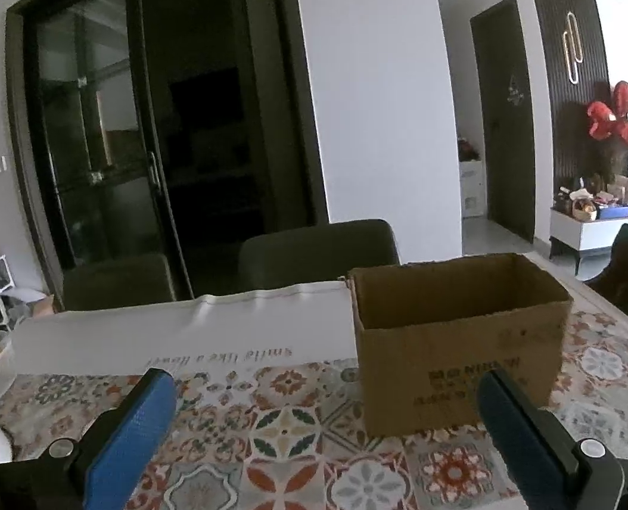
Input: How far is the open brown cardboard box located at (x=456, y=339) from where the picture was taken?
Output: About 32.0 cm.
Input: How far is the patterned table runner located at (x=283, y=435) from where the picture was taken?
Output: About 40.3 cm.
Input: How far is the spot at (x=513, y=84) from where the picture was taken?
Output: About 256.7 cm.
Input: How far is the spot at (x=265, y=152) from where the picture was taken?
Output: About 165.8 cm.
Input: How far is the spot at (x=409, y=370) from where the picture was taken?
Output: About 33.5 cm.
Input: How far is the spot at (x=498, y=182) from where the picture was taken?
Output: About 318.7 cm.
